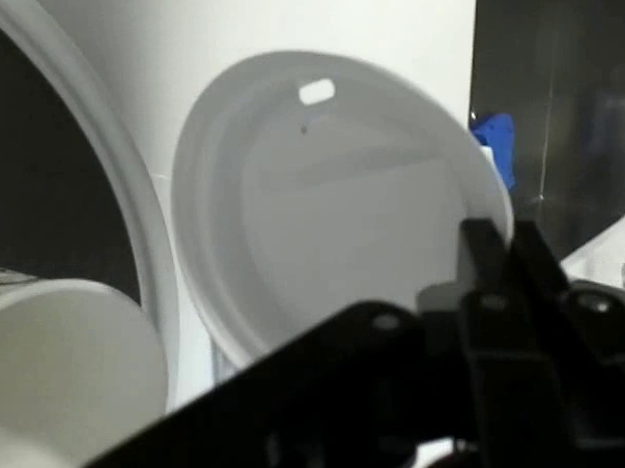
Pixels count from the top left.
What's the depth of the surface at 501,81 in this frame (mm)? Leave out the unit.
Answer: 675
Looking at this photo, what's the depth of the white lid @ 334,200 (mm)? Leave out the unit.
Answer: 200
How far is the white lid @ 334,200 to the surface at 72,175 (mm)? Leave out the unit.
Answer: 180
